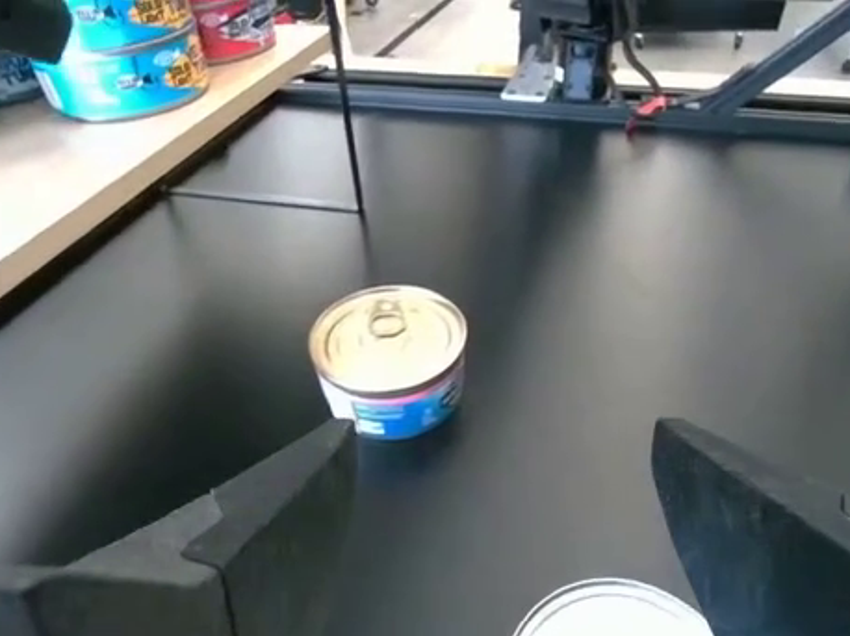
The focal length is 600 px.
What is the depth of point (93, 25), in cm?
27.3
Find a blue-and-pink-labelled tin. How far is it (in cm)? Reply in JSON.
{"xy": [123, 84], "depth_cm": 29.0}
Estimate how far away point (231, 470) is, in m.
0.319
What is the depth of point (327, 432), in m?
0.098
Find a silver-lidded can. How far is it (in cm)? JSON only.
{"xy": [609, 620], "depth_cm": 22.3}
